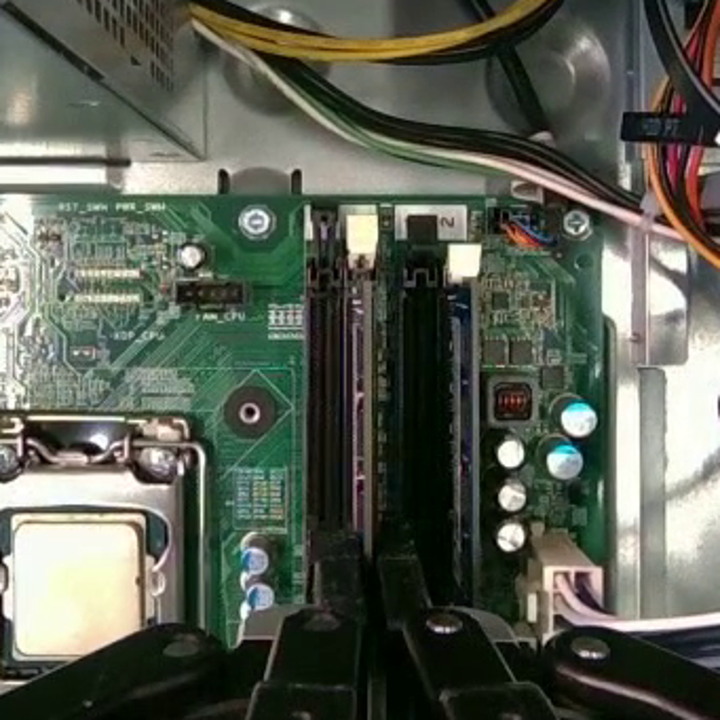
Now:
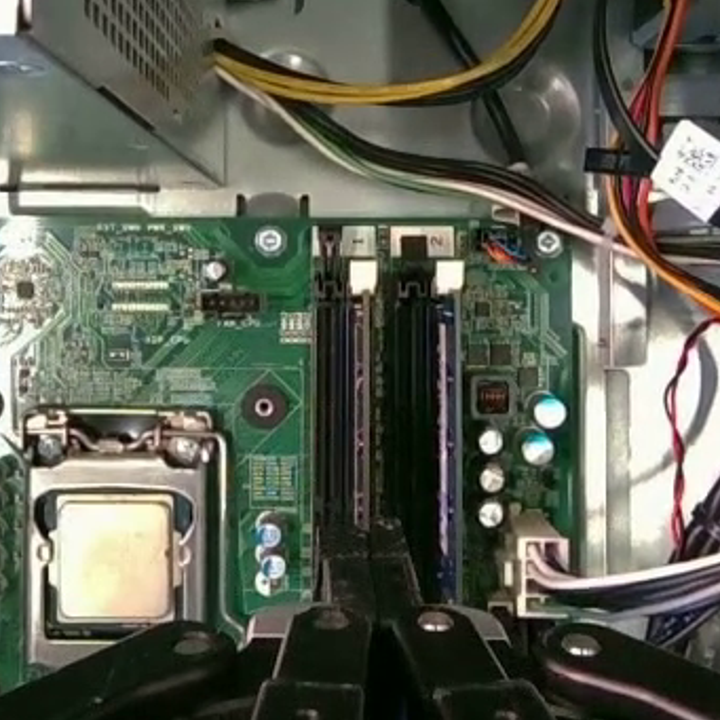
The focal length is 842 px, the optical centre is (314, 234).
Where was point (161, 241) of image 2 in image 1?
[131, 222]
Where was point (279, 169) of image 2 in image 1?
[268, 141]
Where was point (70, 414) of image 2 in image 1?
[27, 422]
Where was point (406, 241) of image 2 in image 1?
[413, 222]
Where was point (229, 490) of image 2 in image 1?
[209, 508]
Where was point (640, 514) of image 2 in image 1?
[677, 531]
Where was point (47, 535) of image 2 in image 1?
[0, 560]
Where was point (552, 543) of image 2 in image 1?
[583, 573]
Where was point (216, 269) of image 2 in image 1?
[193, 254]
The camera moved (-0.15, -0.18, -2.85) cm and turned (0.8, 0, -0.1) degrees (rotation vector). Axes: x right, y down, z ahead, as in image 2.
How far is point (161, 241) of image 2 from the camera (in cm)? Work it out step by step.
Match in image 1: (131, 222)
Lens distortion: small
Without the rotation = (131, 222) rotated by (-0.8, 0, 0.1) degrees = (131, 233)
Parallax in x = 131 − 161 = -30 px
Pixels from centre = 131 − 314 = -183 px
Depth = (focal length × move right − pixels from centre × move ahead) ÷ parallax = (842 × (-0.15) − (-183) × (-2.85)) ÷ (-30) = (-126.3 − 521.55) ÷ (-30) = -647.85 ÷ (-30) = 21.6 cm
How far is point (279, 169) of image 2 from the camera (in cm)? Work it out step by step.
Match in image 1: (268, 141)
Lens distortion: small
Without the rotation = (268, 141) rotated by (-0.8, 0, 0.1) degrees = (268, 153)
Parallax in y = 153 − 169 = -16 px
Pixels from centre = 153 − 234 = -81 px
Depth = (focal length × move down − pixels from centre × move ahead) ÷ parallax = (842 × (-0.18) − (-81) × (-2.85)) ÷ (-16) = (-151.56 − 230.85) ÷ (-16) = -382.41 ÷ (-16) = 23.9 cm
